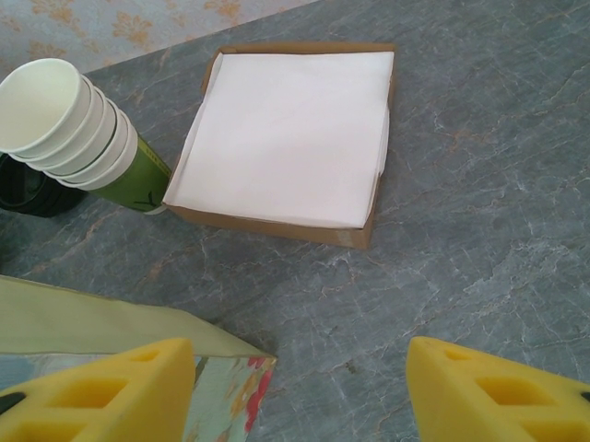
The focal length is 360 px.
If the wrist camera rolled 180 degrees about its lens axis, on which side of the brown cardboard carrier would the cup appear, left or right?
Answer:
Right
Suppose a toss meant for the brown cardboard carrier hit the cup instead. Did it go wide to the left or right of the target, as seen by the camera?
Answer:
Left
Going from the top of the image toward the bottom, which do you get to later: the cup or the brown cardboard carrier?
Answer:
The brown cardboard carrier
